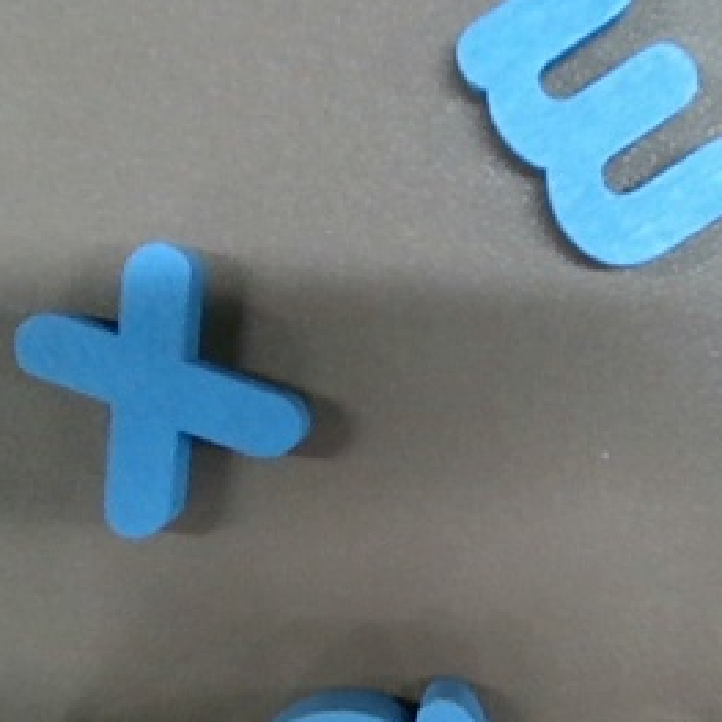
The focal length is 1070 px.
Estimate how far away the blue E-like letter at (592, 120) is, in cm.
13.0
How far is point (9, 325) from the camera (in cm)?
14.0
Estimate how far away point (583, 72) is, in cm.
13.4
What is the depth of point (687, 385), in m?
0.138
